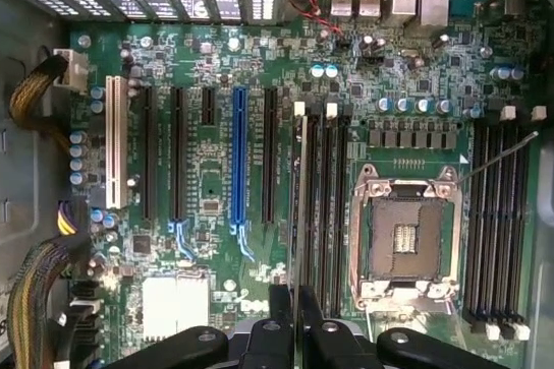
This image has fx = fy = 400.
1. Before I do anything, I need to know how wide the bare CPU socket is.
around 4.7 cm
2. How far from the camera would you say the bare CPU socket is?
around 27.6 cm
